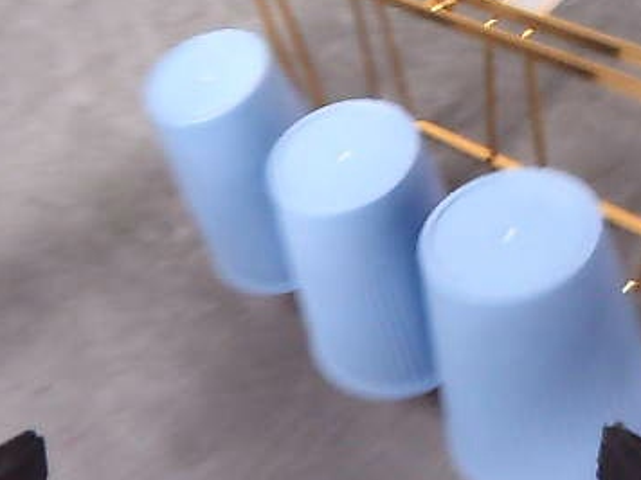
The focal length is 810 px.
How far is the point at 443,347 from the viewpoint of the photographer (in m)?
0.276

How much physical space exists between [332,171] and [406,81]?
249 millimetres

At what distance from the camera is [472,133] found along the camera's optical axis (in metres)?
0.478

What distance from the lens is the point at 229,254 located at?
389 mm

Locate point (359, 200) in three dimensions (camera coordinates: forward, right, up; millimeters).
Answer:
(277, 13, 14)

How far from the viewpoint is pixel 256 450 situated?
15.60 inches

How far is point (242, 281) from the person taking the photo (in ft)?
1.320

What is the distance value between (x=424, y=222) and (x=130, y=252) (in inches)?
10.52

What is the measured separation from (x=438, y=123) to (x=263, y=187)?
177 millimetres

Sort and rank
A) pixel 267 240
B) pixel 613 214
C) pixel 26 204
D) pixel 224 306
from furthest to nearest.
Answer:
1. pixel 26 204
2. pixel 224 306
3. pixel 613 214
4. pixel 267 240

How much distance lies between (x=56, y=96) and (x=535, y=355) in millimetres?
484

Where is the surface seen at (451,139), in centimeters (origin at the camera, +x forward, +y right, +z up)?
(47.9, 7.7, 5.9)

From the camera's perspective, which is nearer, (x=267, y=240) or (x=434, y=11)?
(x=434, y=11)

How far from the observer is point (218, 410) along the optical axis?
0.417m

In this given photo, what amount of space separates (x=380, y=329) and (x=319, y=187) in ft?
0.212

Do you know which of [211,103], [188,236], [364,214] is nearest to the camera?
[364,214]

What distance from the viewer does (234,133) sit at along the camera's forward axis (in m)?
0.332

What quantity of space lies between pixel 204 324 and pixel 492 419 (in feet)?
0.710

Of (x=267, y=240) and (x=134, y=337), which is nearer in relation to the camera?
(x=267, y=240)

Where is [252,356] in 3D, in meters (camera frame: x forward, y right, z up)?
(0.431, -0.036, -0.063)

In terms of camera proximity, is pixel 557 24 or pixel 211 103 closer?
pixel 557 24

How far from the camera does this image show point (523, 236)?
0.249 m

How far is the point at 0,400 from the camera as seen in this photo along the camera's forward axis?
0.465m
